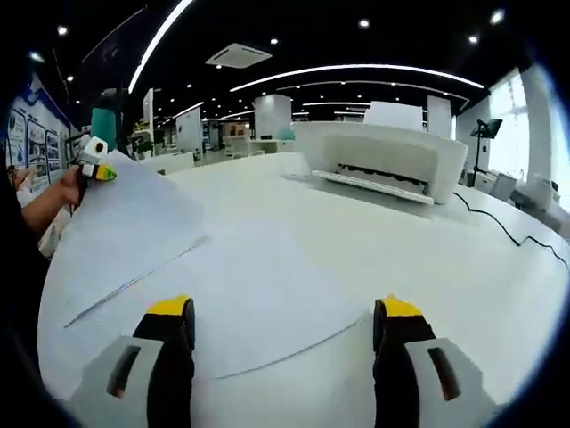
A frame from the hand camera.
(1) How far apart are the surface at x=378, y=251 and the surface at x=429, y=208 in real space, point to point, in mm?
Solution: Close to 234 mm.
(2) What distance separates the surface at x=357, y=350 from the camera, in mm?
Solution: Close to 86 mm.
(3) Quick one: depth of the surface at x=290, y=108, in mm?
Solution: 5335 mm from the camera.
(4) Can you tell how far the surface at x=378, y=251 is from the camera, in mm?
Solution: Close to 181 mm.
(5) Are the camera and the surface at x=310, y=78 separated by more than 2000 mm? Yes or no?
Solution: yes
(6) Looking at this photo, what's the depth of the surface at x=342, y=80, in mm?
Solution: 3891 mm or so.
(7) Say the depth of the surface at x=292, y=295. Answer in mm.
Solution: Close to 134 mm.
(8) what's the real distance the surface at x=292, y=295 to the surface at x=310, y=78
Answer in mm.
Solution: That's roughly 5664 mm.
